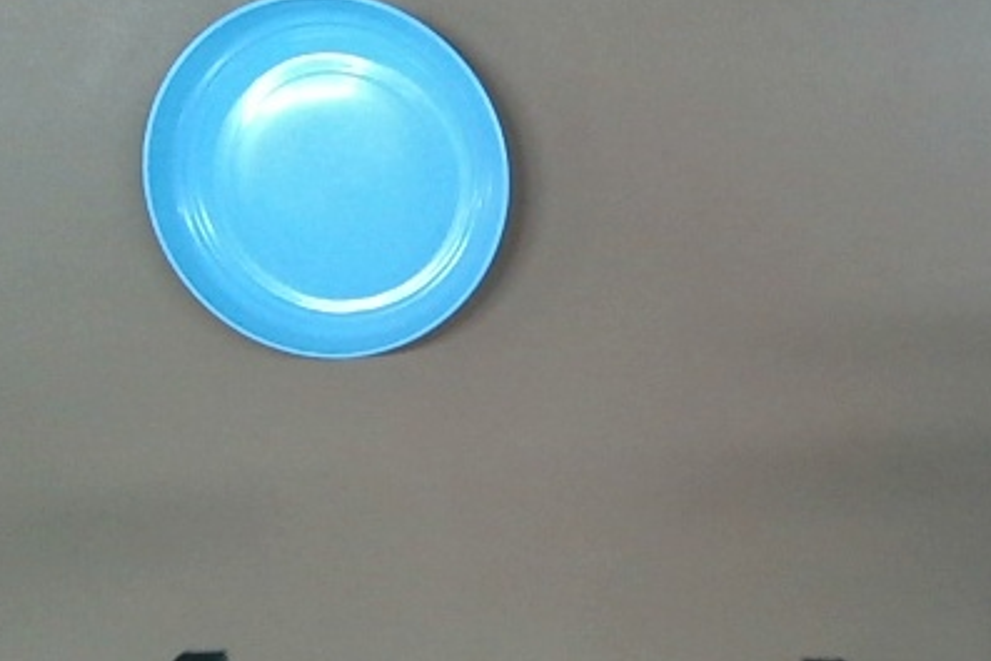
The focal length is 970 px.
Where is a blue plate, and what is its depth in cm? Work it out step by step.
Position in the image: (323, 145)
Opposite edges: (194, 43), (458, 307)
Span in pixels = √((458 − 194)² + (307 − 43)²) = 373 px
True span ≈ 19.9 cm
Depth = focal length × true span ÷ span in pixels = 970 × 19.9 ÷ 373 = 51.8 cm
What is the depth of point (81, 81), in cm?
53.2
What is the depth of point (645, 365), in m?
0.569
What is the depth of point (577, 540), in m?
0.592
